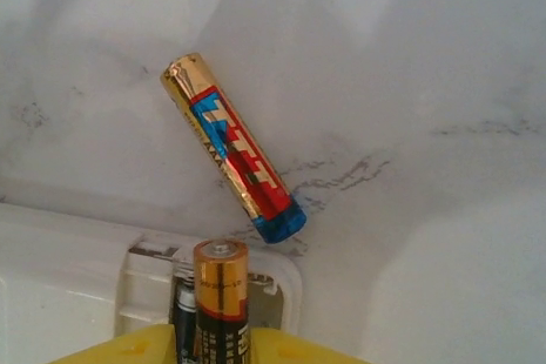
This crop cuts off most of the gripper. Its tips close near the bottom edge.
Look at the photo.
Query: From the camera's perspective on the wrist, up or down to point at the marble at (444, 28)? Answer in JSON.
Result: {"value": "up"}
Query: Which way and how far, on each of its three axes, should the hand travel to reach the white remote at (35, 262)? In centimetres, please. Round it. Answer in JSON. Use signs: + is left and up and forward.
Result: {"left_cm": 4, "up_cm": 1, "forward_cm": 1}
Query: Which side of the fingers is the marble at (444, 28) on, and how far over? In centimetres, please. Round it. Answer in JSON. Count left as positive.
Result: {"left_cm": -4}
